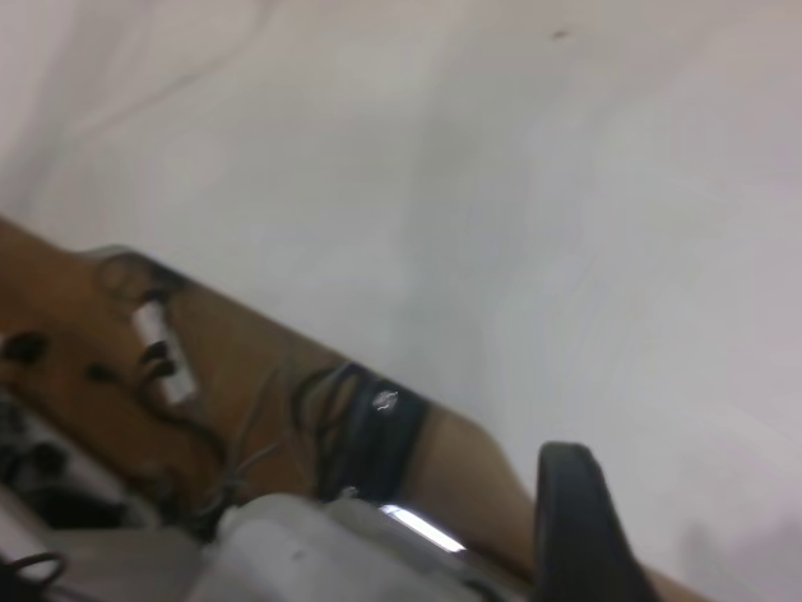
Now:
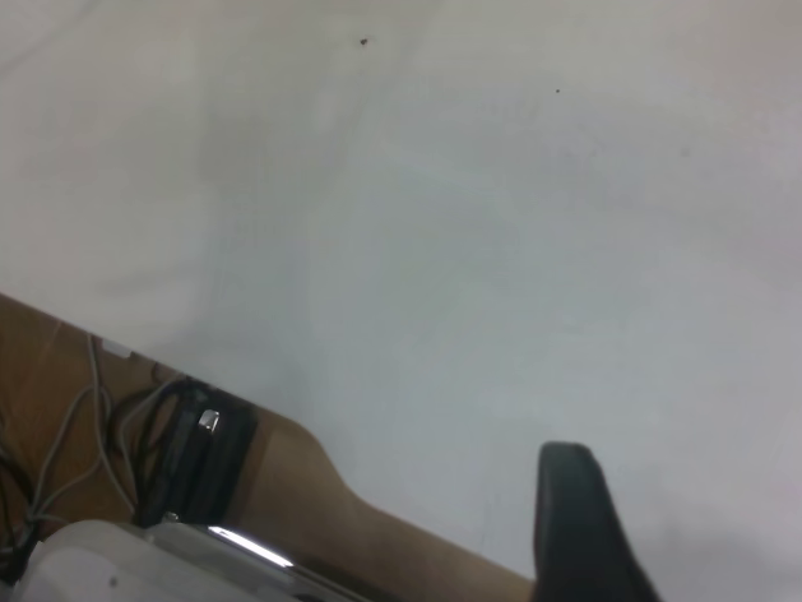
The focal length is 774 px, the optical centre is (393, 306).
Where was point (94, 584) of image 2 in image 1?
[281, 555]
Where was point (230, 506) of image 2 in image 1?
[402, 484]
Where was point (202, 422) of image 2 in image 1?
[377, 402]
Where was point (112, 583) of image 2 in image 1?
[297, 557]
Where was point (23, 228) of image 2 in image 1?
[225, 233]
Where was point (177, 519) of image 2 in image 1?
[355, 494]
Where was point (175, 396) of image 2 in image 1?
[355, 376]
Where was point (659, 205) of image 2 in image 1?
out of view
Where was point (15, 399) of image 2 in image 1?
[214, 373]
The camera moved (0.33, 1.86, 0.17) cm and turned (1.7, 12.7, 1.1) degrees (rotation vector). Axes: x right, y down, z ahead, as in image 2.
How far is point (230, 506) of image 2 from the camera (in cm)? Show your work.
Same point in image 1: (402, 484)
Lens distortion: small
With the camera's turn undone = (402, 484) rotated by (-1.7, -12.7, -1.1) degrees = (231, 514)
Disparity in y = 514 - 506 = 8 px, too small to triangulate
Depth by eye: about 140.8 cm
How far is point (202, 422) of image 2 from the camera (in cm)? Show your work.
Same point in image 1: (377, 402)
Lens distortion: small
With the camera's turn undone = (377, 402) rotated by (-1.7, -12.7, -1.1) degrees = (203, 431)
Disparity in y = 431 - 422 = 9 px, too small to triangulate
Depth by eye: about 138.0 cm
